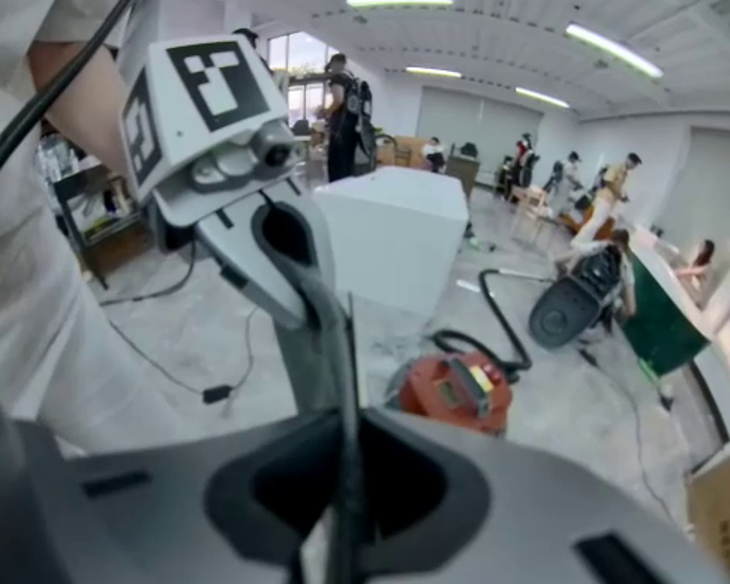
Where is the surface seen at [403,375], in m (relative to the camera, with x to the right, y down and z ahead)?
(0.098, 0.206, 0.534)

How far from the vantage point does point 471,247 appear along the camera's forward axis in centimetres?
213.0

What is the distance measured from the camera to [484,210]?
351.7 cm

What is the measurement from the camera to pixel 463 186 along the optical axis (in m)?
3.050

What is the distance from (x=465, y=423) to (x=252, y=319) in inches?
41.86

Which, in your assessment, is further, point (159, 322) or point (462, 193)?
point (462, 193)

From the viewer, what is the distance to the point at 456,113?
5.286 metres

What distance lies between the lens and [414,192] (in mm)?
1228

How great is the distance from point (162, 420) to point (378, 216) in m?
1.262

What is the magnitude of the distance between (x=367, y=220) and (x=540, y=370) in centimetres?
117.9

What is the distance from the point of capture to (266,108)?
115mm

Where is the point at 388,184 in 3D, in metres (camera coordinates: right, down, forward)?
(0.152, -0.663, 1.323)

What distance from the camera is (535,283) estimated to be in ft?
5.622

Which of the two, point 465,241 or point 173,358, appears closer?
point 173,358

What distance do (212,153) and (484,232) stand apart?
2984 millimetres

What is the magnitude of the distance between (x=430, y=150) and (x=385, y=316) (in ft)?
20.068

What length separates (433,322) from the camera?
3.999ft

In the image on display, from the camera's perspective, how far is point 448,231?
963 millimetres

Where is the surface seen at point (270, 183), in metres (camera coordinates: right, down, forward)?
(-0.068, -0.080, 0.148)

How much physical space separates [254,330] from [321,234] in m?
1.026

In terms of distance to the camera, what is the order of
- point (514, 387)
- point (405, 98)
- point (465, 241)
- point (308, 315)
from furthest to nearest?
point (405, 98), point (465, 241), point (514, 387), point (308, 315)

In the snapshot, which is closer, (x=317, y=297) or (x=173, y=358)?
(x=317, y=297)

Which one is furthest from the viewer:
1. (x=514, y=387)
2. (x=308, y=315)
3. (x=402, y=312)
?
(x=402, y=312)
